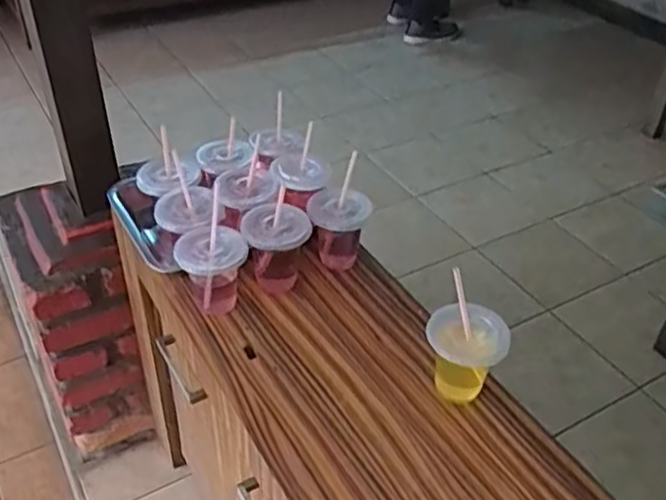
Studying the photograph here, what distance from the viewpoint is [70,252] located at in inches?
44.91

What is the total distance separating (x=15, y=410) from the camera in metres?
1.543

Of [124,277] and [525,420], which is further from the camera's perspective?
[124,277]

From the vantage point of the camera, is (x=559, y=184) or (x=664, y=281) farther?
(x=559, y=184)

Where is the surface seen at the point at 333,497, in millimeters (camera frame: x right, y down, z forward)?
(0, 253, 702)

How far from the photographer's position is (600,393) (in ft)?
5.290

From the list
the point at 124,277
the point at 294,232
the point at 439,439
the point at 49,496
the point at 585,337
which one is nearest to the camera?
the point at 439,439

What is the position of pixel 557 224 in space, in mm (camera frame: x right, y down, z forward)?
(658, -75, 2017)

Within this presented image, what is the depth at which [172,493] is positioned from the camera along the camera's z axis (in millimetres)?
1316

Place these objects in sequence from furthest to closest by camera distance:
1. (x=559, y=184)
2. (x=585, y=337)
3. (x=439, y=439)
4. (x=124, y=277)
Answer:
(x=559, y=184)
(x=585, y=337)
(x=124, y=277)
(x=439, y=439)

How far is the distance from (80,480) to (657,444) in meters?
1.161

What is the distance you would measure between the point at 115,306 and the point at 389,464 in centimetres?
64.3

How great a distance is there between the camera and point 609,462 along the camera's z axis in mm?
1413

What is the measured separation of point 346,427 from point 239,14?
2341 mm

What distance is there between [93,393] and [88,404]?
23 mm

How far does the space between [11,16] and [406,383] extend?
1.868 m

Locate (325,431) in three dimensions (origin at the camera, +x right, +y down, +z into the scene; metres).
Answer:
(-0.009, 0.202, 0.764)

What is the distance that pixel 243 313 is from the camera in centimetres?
90.5

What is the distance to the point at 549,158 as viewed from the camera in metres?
2.269

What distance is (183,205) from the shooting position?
918mm

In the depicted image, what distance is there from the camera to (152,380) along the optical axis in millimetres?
1308

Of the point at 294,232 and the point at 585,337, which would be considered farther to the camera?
the point at 585,337

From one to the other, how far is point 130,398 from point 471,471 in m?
0.808
